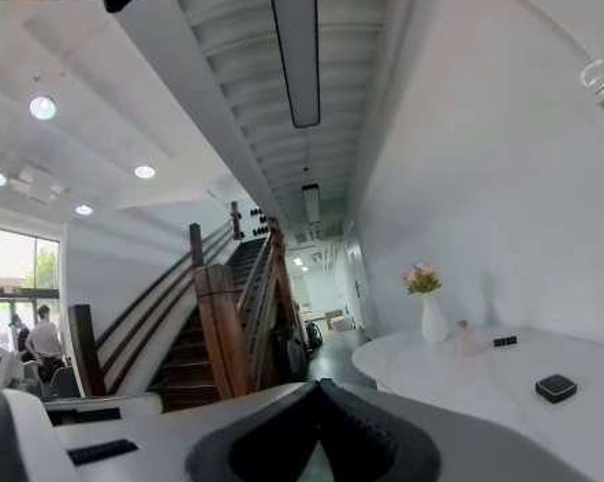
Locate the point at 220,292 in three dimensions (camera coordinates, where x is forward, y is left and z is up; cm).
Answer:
(97.7, 41.0, -24.9)

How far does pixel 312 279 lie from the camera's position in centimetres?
489.7

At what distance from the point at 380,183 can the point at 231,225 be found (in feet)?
13.976

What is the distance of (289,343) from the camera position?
2158 mm

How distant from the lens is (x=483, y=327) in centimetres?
60.3

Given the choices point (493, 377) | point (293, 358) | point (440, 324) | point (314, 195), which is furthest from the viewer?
point (314, 195)

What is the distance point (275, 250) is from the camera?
120.27 inches

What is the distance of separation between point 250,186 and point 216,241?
2169mm

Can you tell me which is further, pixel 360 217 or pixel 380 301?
pixel 360 217

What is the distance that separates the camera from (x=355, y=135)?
2.101 metres

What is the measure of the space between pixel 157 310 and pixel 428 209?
2809 millimetres

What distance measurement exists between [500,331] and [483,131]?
739 mm

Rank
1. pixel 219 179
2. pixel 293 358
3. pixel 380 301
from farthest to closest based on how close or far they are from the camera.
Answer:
pixel 219 179 > pixel 380 301 > pixel 293 358

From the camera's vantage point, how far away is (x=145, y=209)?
239.6 cm

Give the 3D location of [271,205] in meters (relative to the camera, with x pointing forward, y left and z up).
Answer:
(2.994, 0.443, 0.514)

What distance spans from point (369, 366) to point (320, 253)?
13.255ft

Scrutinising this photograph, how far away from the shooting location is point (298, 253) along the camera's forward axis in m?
4.620

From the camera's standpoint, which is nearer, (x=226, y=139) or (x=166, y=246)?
(x=226, y=139)

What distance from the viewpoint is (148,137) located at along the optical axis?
283.7 centimetres

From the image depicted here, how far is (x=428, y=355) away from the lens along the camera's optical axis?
52.7 centimetres

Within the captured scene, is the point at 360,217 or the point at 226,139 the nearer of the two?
the point at 226,139

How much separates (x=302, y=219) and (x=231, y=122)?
272.3 centimetres

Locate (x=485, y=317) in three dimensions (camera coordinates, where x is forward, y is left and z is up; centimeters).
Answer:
(65.1, -79.7, -30.3)
